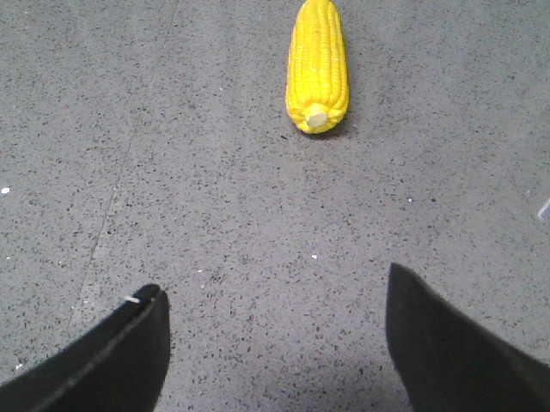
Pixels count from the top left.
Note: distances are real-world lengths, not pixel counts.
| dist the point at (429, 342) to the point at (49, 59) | 427 mm |
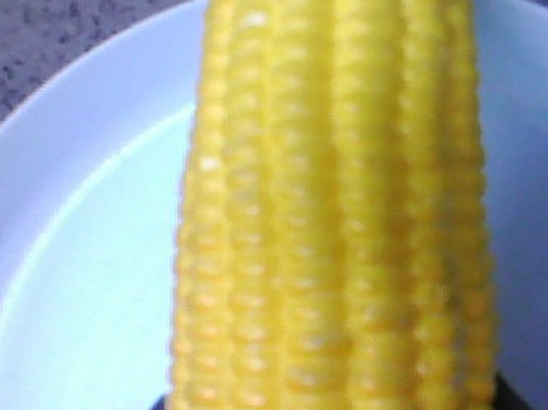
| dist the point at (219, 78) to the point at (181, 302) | 30 mm |
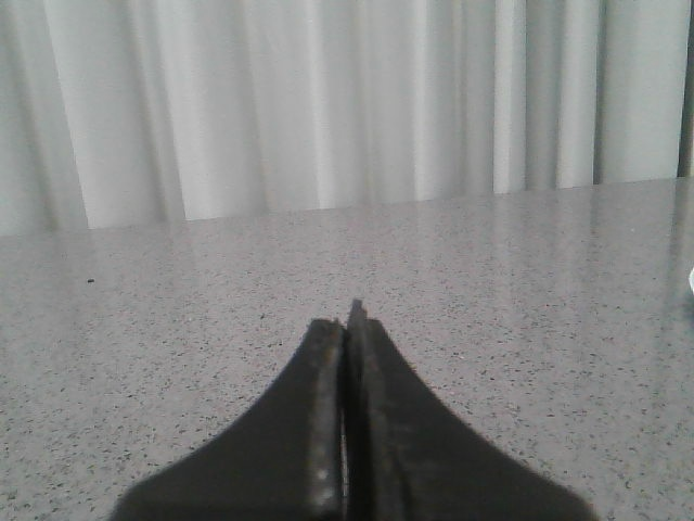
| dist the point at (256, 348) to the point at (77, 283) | 252 mm |
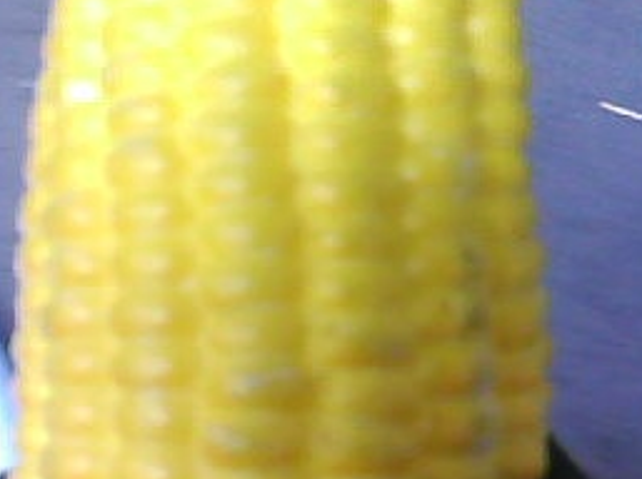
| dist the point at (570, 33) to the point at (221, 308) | 282 mm |
